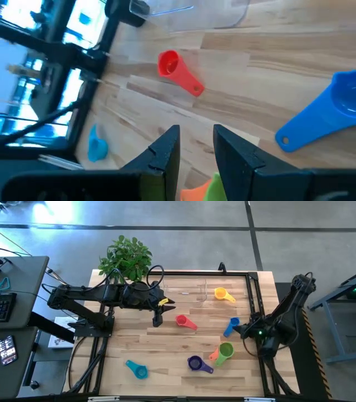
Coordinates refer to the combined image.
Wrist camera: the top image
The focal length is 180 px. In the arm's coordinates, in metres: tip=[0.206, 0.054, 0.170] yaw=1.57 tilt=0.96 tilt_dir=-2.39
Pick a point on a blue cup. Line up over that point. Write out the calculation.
Blue cup: at (322, 121)
Where the gripper would land: (285, 143)
Offset right in the image ≈ 0.045 m
Offset up in the image ≈ 0.023 m
Image right, in the arm's axes = (cos(yaw), sin(yaw)) = (cos(1.57), sin(1.57)) = (0.001, 1.000)
Image up, in the arm's axes = (-sin(yaw), cos(yaw)) = (-1.000, 0.001)
Move = offset right * image right + offset up * image up = 0.045 * (0.001, 1.000) + 0.023 * (-1.000, 0.001) = (-0.023, 0.045) m
Target = tip + move = (0.206, 0.054) + (-0.023, 0.045) = (0.183, 0.099) m
Length of the move = sqrt((-0.023)^2 + 0.045^2) = 0.051 m
Already lined up (within 0.02 m)? 0.051 >= 0.02, so no
